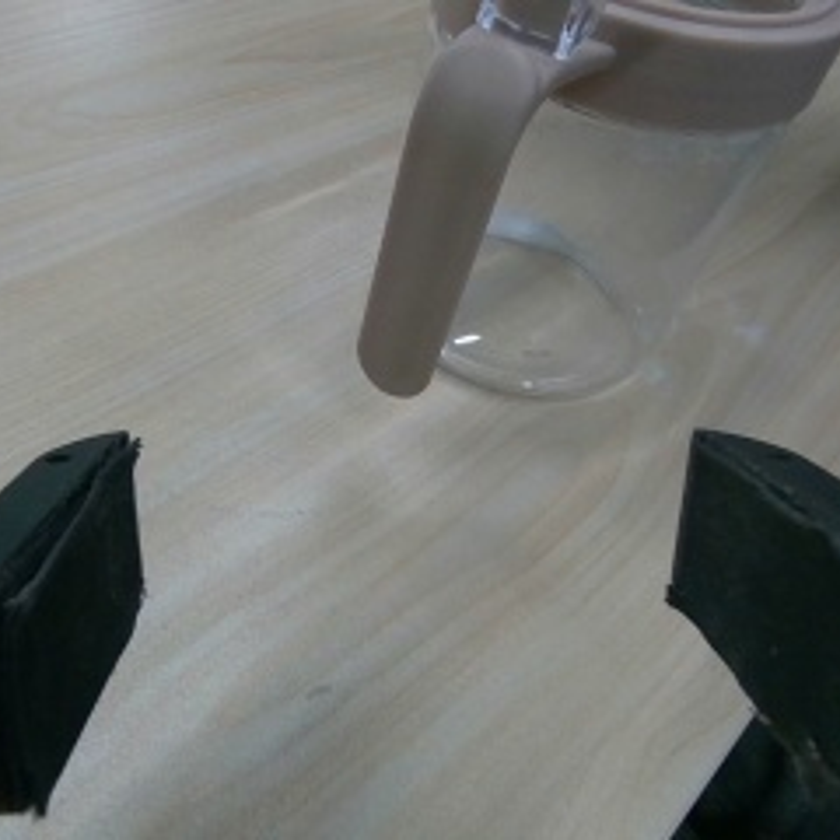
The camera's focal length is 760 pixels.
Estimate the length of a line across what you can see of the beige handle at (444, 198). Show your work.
Actual size ≈ 6.5 cm
Opposite edges: (358, 351), (530, 47)
Apparent size = sqrt((530 - 358)^2 + (351 - 47)^2) = 349 px
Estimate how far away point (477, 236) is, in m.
0.133
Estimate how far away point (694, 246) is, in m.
0.170
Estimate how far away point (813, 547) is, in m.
0.073
